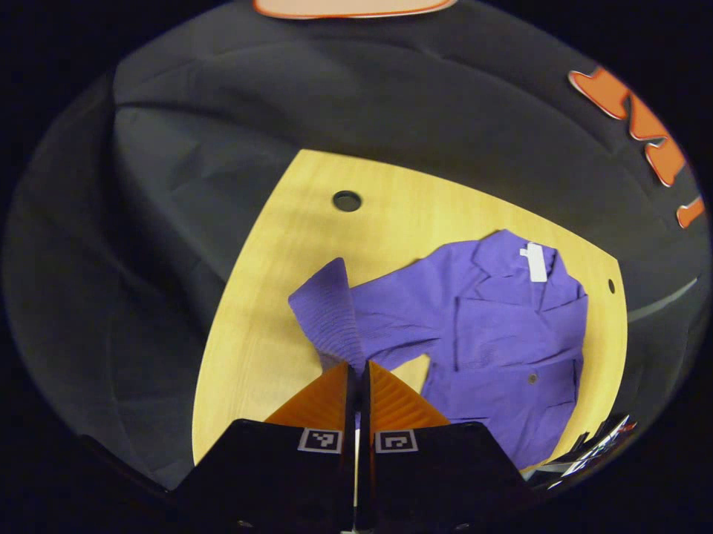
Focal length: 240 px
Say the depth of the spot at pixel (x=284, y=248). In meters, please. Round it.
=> The distance between the lens and the spot at pixel (x=284, y=248) is 0.35 meters.
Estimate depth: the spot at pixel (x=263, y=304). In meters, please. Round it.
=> The spot at pixel (x=263, y=304) is at a depth of 0.31 meters.
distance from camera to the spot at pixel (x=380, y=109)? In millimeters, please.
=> The camera sees the spot at pixel (x=380, y=109) at a depth of 302 millimeters.
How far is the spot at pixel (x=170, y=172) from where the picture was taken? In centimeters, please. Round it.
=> The spot at pixel (x=170, y=172) appears at a camera distance of 42 centimeters.
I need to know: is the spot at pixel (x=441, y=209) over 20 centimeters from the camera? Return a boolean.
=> True
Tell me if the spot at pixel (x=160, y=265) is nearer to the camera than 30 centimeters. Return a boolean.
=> False
